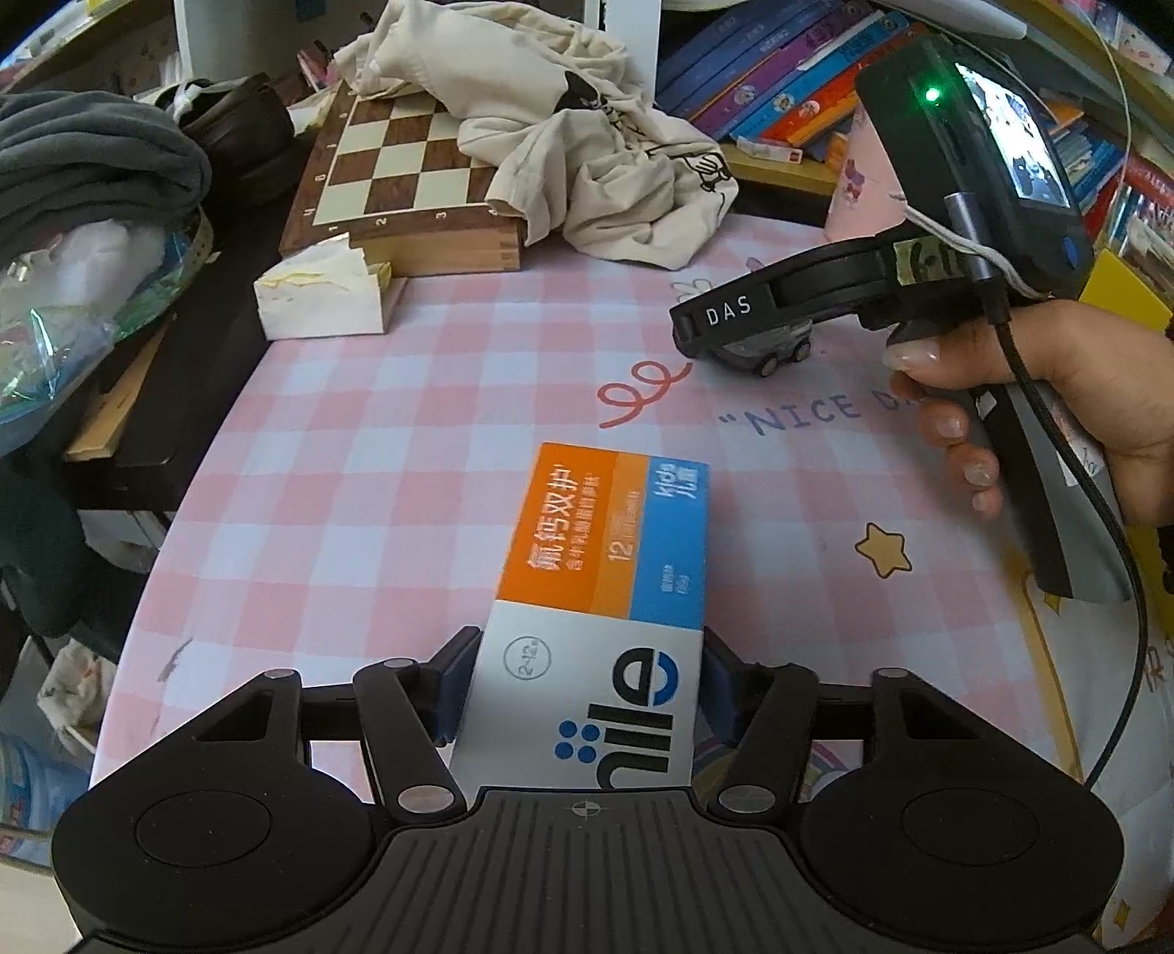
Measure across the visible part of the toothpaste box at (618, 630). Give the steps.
Physical span ≈ 5.0 cm
Edges: (489, 619), (701, 637)
Span in pixels = √((701 − 489)² + (637 − 619)²) = 213 px
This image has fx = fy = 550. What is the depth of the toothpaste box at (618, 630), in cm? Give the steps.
Distance = focal length × physical span ÷ span in pixels = 550 × 5.0 ÷ 213 = 12.9 cm
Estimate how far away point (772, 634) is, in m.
0.170
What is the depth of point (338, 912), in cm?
3.9
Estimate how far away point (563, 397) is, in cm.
23.6
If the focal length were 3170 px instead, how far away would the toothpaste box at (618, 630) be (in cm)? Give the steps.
Distance = focal length × physical span ÷ span in pixels = 3170 × 5.0 ÷ 213 = 74.4 cm
